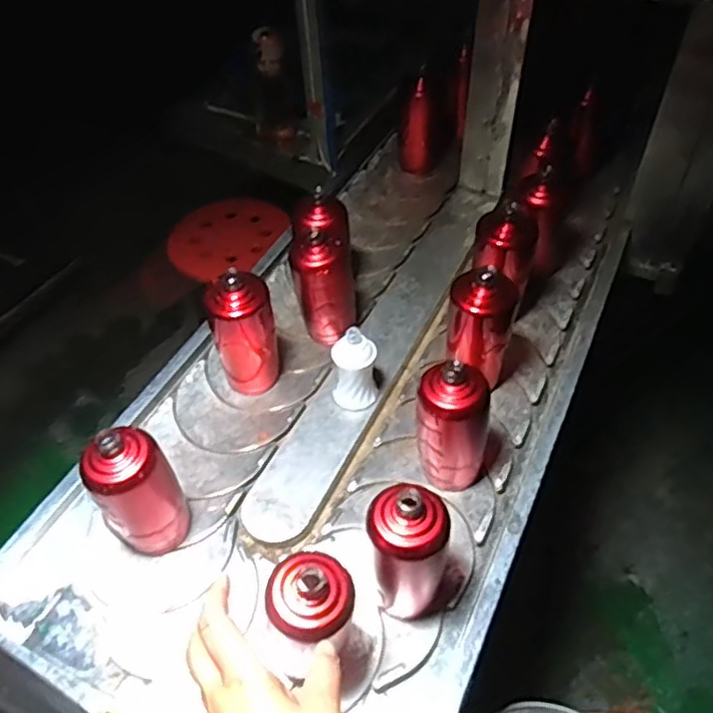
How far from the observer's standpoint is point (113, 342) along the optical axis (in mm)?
2044

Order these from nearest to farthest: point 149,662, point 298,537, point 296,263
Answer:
point 149,662
point 298,537
point 296,263

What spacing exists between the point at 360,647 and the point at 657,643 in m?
0.97

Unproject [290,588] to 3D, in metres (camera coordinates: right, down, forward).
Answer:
(-0.057, 0.202, 0.588)

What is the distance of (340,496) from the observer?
2.760 ft

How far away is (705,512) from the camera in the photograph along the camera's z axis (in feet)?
5.24

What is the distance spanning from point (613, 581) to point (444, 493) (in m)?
0.83

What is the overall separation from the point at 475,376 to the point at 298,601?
30.8 cm

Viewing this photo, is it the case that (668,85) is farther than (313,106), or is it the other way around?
(313,106)

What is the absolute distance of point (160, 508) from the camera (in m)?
0.74

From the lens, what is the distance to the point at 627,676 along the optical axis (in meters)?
1.31

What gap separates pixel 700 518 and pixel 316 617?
132.5cm

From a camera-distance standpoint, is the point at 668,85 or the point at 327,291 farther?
the point at 668,85

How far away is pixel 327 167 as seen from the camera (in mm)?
1397

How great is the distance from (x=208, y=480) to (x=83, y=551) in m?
0.17

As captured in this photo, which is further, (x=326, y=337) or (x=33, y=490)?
(x=33, y=490)

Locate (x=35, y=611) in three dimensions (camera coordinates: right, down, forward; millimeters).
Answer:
(-364, 289, 767)

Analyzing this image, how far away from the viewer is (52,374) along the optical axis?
6.362 feet

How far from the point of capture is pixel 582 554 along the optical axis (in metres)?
1.51

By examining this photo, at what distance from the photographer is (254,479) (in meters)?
0.86

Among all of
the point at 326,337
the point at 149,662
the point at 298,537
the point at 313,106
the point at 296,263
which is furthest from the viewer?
the point at 313,106

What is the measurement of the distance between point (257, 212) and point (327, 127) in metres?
0.42

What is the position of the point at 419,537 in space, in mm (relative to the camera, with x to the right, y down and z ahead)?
(59, 170, 633)
